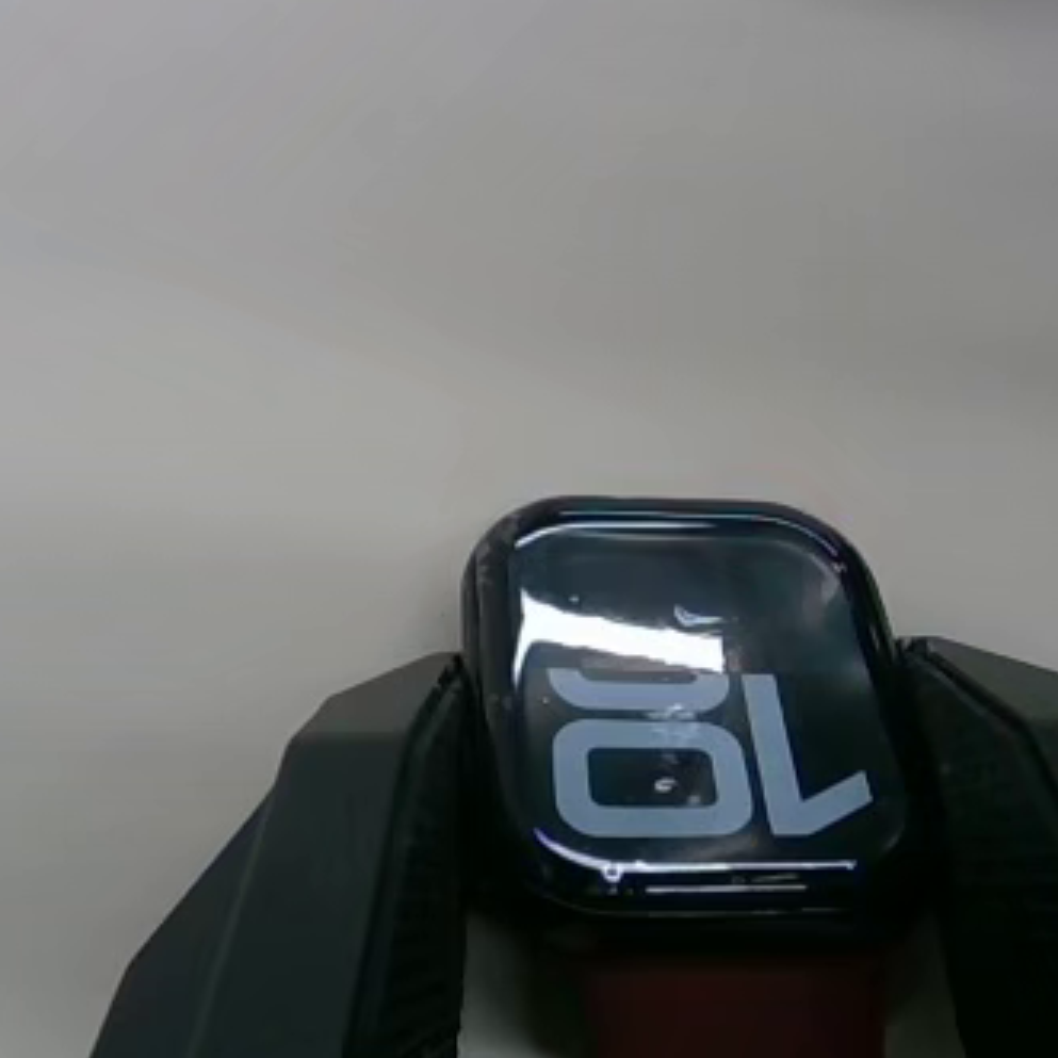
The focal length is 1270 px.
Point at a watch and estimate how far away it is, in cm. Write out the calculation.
Position in the image: (707, 813)
Opposite edges: (513, 915), (906, 915)
Size in pixels = 906 - 513 = 393 px
Actual size ≈ 2.7 cm
Distance from the camera = focal length · actual size / size in pixels = 1270 · 2.7 / 393 = 8.7 cm
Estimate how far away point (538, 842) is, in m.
0.09
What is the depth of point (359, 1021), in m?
0.06
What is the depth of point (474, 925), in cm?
9.9
